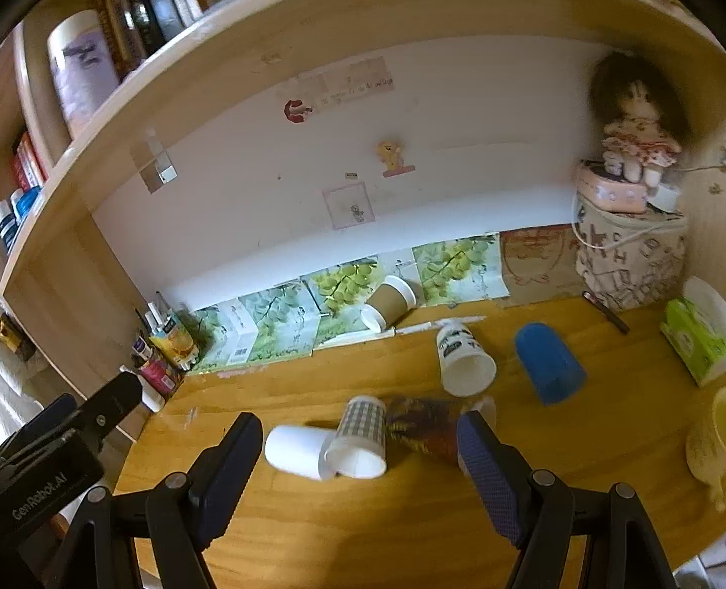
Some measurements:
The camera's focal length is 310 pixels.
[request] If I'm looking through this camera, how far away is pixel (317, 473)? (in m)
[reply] 0.311
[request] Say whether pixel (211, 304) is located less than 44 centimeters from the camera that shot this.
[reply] No
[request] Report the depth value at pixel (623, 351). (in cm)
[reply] 33.5
